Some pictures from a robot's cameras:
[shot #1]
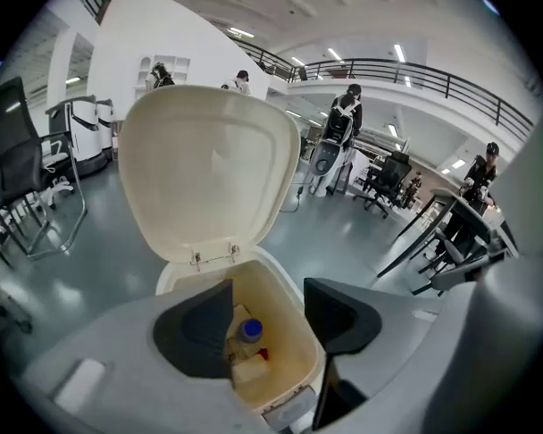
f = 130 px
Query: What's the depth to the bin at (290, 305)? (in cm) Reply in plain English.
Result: The depth is 21.4 centimeters.
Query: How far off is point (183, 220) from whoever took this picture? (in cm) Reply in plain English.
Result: The camera is 18.9 centimeters from point (183, 220).
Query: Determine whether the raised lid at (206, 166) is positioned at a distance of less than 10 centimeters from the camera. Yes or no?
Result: no
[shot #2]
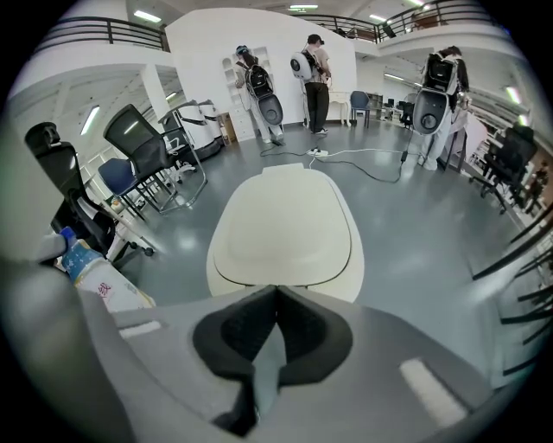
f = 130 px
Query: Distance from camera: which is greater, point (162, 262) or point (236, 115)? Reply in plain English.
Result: I'd go with point (236, 115).
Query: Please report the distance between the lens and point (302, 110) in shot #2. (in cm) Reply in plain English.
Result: 248.3 centimeters from the camera.
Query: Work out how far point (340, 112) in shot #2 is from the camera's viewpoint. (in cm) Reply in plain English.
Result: Close to 247.4 centimeters.
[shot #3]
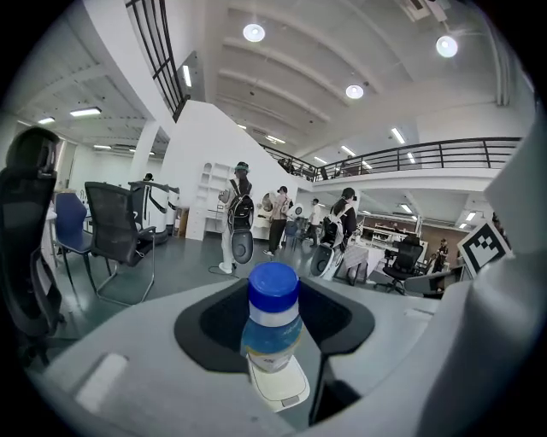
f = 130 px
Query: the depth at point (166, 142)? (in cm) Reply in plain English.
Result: Somewhere near 332.6 centimeters.
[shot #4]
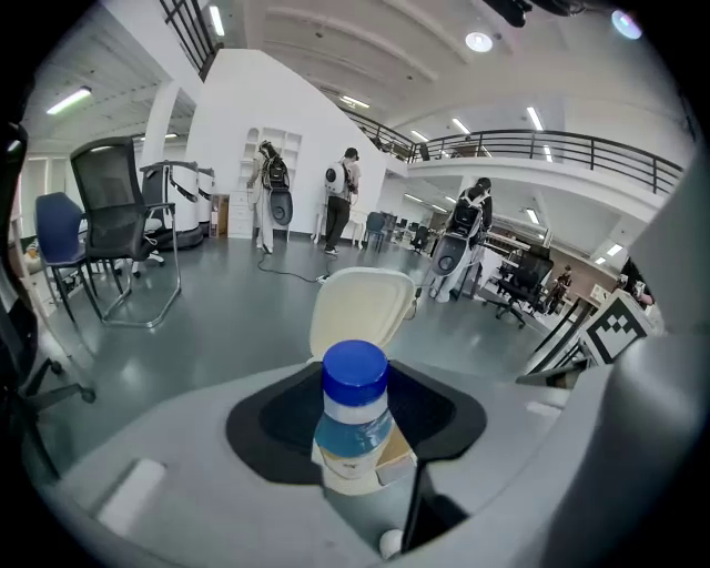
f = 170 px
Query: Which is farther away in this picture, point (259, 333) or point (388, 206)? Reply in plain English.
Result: I think point (388, 206).
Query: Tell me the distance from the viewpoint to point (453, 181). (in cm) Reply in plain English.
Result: Estimated at 420.7 centimeters.
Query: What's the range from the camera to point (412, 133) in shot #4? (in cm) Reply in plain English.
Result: 637.6 centimeters.
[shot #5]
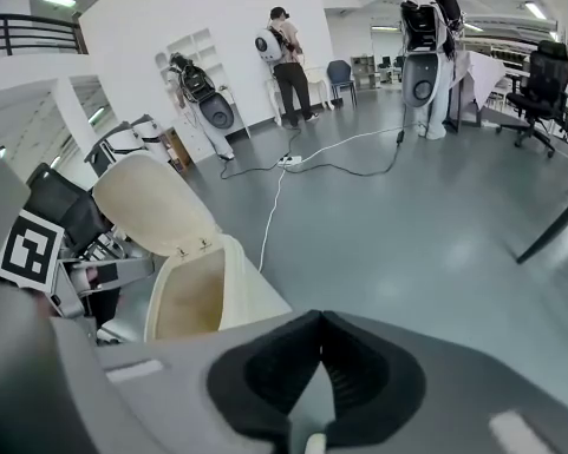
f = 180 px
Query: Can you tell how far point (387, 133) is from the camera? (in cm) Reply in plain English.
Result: The camera is 141.3 centimeters from point (387, 133).
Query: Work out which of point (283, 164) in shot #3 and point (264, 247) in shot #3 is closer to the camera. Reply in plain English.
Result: Point (264, 247) in shot #3, it seems.
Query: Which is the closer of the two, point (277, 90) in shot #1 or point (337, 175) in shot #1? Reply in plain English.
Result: Point (337, 175) in shot #1 is closest.
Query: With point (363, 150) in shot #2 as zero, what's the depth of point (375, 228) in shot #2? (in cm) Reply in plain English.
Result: Approximately -70.4 centimeters.
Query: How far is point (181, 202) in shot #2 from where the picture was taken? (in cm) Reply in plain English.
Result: That's 120.8 centimeters.
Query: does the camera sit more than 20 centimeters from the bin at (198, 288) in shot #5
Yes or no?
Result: yes
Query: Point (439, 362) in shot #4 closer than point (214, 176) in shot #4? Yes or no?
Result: yes
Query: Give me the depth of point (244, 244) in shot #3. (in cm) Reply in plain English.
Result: 169.5 centimeters.
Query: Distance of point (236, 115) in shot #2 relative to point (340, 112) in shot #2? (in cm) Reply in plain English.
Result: I get 245.4 centimeters.
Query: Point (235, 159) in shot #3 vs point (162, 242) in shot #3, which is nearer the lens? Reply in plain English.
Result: Going with point (162, 242) in shot #3.
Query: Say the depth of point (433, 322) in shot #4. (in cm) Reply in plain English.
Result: Its depth is about 140.6 centimeters.
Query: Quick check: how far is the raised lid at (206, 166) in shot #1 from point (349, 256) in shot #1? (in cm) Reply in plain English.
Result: It's about 109.3 centimeters.
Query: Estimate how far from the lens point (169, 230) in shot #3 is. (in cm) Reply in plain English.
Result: 242.9 centimeters or so.
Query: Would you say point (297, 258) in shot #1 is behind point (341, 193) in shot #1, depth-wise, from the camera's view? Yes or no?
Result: no
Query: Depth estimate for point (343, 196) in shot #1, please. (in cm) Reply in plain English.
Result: Roughly 217.0 centimeters.
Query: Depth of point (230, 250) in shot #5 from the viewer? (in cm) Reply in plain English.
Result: 36.2 centimeters from the camera.
